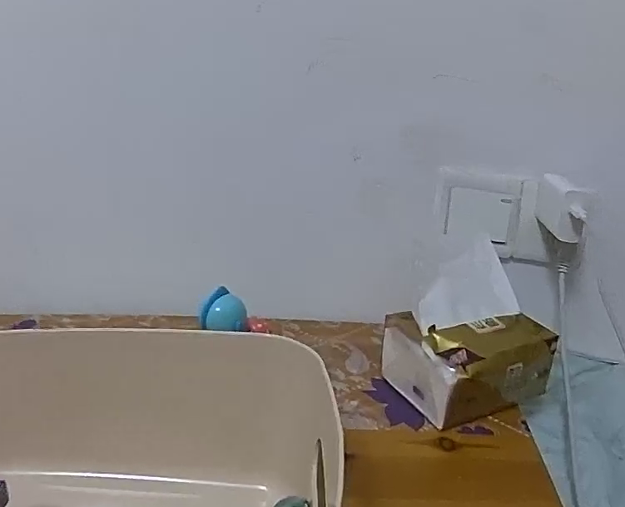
**Depth reading at the beige plastic basket at [89, 337], in millimetres? A rough figure will do. (Use "NOT_FOUND" if it's out of view.)**
Its depth is about 379 millimeters.

**Estimate the camera's range to the tissue pack. [millimetres] A rough figure will do. (Use "NOT_FOUND" if it's out of view.)**
It's roughly 492 millimeters from the lens.

**Compute the depth of the spot at pixel [134, 60] in camera coordinates. [millimetres] A rough figure will do.**
Estimated at 586 millimeters.

**How much farther away does the spot at pixel [418, 252] sit than the spot at pixel [478, 287], in millimetres? A rough figure will do.**
Depth difference is 88 millimeters.

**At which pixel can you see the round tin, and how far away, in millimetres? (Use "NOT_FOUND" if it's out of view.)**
NOT_FOUND

